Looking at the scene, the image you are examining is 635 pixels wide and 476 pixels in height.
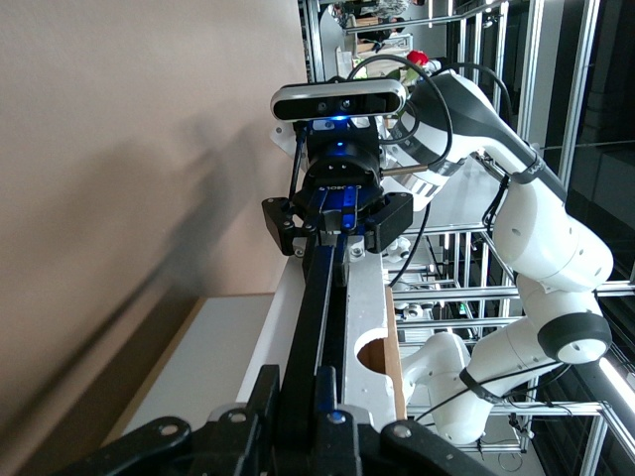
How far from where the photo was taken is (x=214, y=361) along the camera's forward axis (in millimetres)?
326

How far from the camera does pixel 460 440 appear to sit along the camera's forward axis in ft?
2.629

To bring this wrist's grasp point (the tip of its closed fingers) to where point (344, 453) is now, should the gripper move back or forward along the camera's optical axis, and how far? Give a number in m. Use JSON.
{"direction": "back", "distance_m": 0.071}

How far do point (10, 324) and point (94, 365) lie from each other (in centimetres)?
7.3

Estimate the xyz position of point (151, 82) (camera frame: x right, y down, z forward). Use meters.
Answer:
(-0.159, -0.150, 0.360)

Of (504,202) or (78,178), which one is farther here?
(504,202)

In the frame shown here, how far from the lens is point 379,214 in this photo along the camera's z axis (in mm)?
299

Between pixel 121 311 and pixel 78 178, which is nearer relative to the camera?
pixel 78 178

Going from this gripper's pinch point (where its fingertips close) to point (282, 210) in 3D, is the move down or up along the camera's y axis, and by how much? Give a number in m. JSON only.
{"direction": "up", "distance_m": 0.088}

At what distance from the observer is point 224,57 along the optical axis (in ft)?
1.829

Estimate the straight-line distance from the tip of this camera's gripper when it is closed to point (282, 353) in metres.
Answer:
0.053

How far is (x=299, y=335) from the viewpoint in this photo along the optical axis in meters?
0.167

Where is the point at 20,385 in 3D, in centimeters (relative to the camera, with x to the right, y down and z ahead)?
(-16.4, 7.8, 20.9)

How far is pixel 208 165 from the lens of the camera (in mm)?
476

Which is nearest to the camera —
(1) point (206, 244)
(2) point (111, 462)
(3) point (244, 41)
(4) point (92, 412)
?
(2) point (111, 462)

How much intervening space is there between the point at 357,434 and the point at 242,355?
232 mm

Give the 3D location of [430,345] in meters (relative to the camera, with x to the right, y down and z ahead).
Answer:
(0.266, 0.251, 0.933)

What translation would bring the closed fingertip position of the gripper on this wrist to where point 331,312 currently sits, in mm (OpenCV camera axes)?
(17, -22, 56)

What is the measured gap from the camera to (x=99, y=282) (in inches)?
10.84

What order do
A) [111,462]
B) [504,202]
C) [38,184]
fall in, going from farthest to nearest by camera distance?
1. [504,202]
2. [38,184]
3. [111,462]

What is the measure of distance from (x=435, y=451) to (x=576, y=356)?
0.625m

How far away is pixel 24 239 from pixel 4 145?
5.2 cm

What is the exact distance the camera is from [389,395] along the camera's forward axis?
18.4 cm

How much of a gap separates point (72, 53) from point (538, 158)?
1.645 feet

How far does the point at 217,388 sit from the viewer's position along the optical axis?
29.8 cm

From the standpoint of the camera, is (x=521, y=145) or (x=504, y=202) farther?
(x=504, y=202)

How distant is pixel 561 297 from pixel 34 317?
0.658 metres
